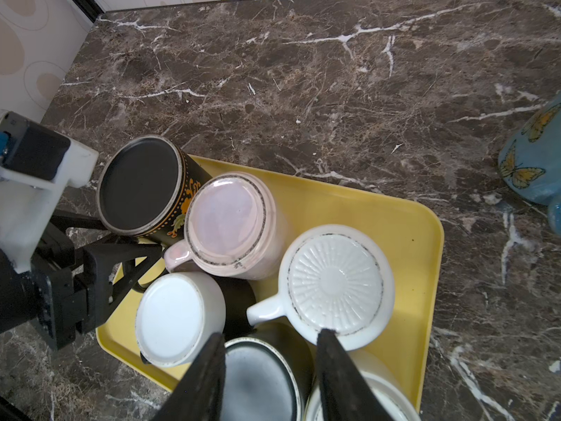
- Which object is farther from the gripper's fingertips in 3D space, the yellow tray @ <399, 222> or the blue butterfly mug @ <534, 160>?
= blue butterfly mug
- Which horizontal direction does the blue butterfly mug @ <534, 160> take toward the white mug @ <336, 275> in this image, right or left?
= left
- Relative to where the blue butterfly mug @ <534, 160> is in the frame, is the white mug @ <336, 275> up or down?
= down
